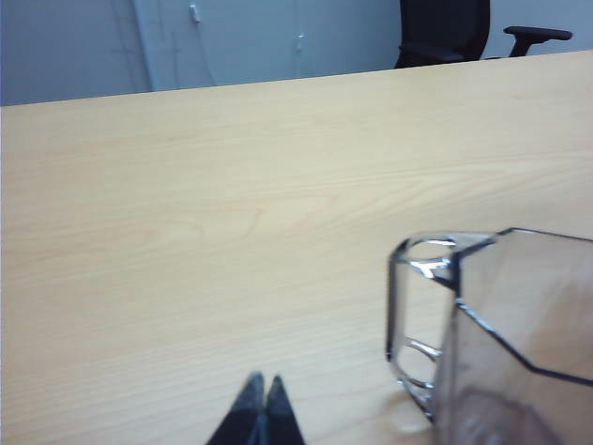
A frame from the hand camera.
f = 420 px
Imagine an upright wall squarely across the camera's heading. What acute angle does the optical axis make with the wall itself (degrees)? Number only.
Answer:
55
